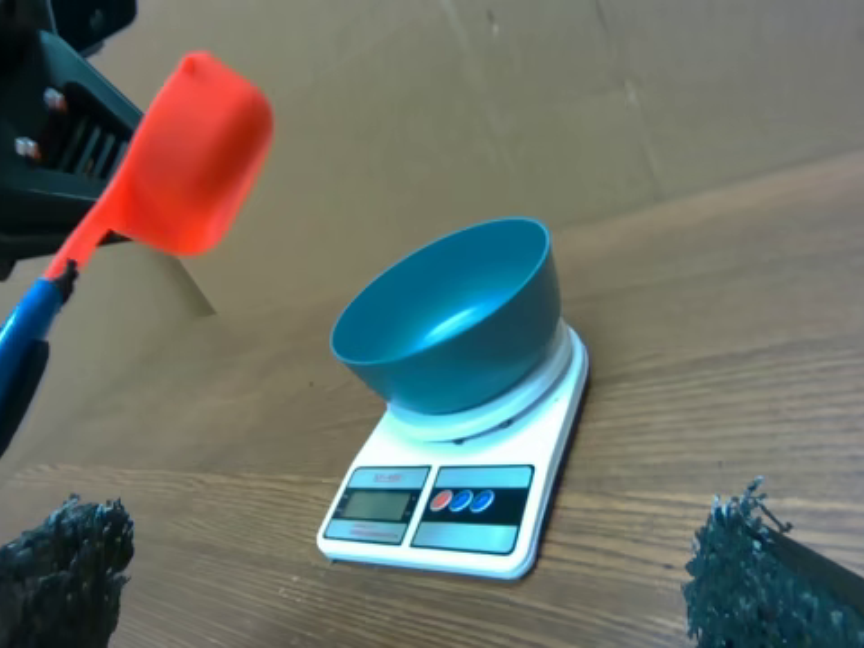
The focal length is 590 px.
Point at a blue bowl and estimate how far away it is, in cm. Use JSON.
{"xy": [465, 279], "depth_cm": 47.5}
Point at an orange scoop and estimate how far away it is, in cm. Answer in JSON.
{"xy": [168, 204], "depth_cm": 16.6}
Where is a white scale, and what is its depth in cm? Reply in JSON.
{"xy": [441, 504], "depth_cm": 34.6}
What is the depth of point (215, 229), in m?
0.176
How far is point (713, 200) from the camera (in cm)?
53.7
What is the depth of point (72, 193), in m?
0.182
